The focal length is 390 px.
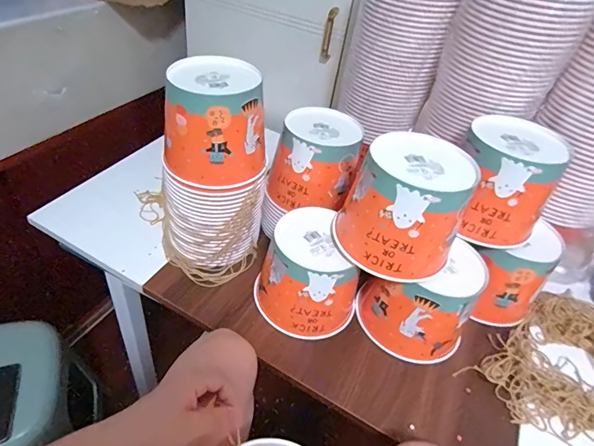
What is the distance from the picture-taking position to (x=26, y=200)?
2.812ft

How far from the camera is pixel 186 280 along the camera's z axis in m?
0.638

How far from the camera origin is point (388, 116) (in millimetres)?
759

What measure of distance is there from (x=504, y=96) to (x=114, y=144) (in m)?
0.883

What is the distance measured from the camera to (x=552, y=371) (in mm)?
591

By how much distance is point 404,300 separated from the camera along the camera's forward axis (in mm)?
554

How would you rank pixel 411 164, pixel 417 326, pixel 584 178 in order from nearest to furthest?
pixel 411 164, pixel 417 326, pixel 584 178

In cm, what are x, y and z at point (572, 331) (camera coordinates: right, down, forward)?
(42.8, 16.9, 66.0)

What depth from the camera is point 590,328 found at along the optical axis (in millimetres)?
657

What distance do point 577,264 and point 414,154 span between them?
40.2 centimetres

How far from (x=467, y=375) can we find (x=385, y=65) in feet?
1.705

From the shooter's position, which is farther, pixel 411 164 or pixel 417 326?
pixel 417 326

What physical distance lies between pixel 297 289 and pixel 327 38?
61.9cm

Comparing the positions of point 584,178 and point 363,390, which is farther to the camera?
point 584,178

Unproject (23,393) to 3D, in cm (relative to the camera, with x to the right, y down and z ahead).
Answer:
(-61.3, 38.4, 82.1)

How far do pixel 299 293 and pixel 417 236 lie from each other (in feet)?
0.574

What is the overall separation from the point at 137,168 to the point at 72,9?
41.2 cm

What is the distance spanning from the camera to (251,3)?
119.9cm

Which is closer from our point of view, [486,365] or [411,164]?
[411,164]

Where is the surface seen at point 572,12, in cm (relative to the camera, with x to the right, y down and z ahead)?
(37.0, -28.5, 57.0)

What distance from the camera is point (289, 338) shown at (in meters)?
0.587

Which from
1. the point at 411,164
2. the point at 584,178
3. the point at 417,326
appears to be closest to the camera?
the point at 411,164

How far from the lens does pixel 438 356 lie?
598 mm
